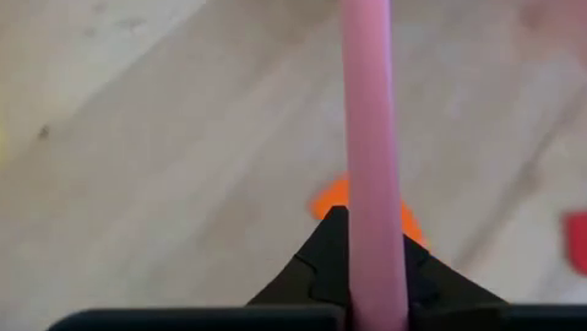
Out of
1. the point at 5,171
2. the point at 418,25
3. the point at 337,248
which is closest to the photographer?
the point at 337,248

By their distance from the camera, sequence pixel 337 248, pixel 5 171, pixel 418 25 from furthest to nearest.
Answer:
1. pixel 418 25
2. pixel 5 171
3. pixel 337 248

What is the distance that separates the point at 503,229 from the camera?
0.720ft

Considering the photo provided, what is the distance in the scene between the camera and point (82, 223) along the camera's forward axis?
17.6 centimetres

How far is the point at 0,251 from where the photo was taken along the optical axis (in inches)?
6.62

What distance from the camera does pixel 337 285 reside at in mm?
64

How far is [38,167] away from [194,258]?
0.255ft

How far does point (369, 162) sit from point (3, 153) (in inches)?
6.73

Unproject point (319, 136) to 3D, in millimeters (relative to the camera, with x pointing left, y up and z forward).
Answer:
(-13, 15, 202)

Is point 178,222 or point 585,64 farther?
point 585,64

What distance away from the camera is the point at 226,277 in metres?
0.185

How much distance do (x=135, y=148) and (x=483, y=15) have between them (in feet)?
0.691

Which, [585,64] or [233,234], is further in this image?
[585,64]

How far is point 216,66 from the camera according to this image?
195 mm

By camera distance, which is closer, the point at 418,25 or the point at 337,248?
the point at 337,248

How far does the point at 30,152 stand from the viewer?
0.174m

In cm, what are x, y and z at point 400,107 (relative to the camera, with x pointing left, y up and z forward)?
(-5.8, 3.2, 21.4)

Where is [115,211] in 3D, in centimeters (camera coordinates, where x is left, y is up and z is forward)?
(7.9, -2.0, 17.9)

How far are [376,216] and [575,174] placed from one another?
0.227 m

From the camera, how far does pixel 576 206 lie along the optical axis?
231mm

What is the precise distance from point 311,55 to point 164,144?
8.6 centimetres

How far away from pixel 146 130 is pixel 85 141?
2.6 cm

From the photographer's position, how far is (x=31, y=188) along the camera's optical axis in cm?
17.3
